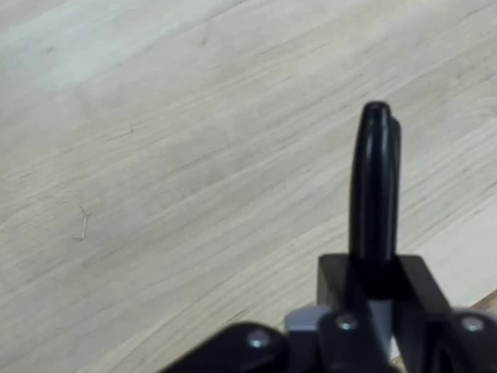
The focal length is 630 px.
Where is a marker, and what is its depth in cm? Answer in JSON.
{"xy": [376, 181], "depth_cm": 15.9}
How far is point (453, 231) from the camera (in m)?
0.358
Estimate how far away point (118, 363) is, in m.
0.320
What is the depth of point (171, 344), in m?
0.325
